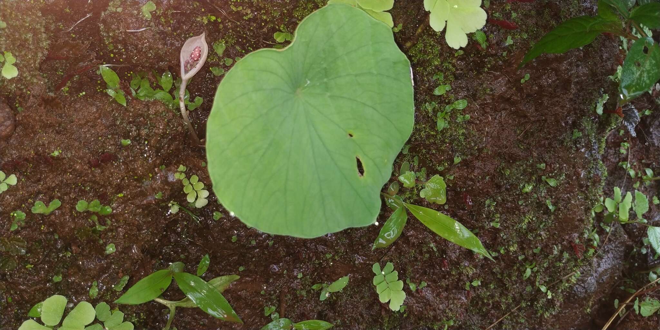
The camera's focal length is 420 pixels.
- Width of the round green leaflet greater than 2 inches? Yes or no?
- Yes
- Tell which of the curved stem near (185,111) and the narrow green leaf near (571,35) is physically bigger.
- The narrow green leaf
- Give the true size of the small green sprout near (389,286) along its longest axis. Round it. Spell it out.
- One inch
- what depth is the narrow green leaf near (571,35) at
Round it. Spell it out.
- Seven inches
